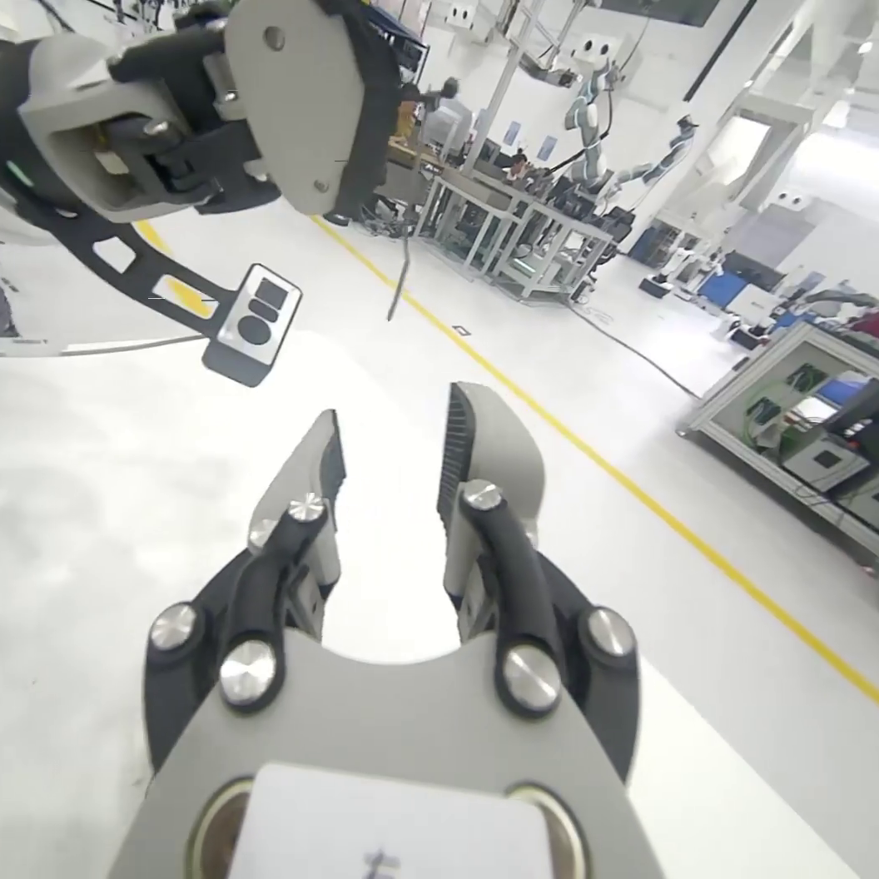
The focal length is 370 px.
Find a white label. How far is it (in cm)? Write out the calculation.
Pixel: (311, 822)
Edge pixels: (244, 821), (543, 821)
Apparent size = 543 - 244 = 299 px
True size ≈ 3.4 cm
Distance = focal length · true size / apparent size = 370 · 3.4 / 299 = 4.2 cm
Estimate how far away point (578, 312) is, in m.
4.080
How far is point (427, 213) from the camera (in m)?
4.028
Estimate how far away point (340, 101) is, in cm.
12.2
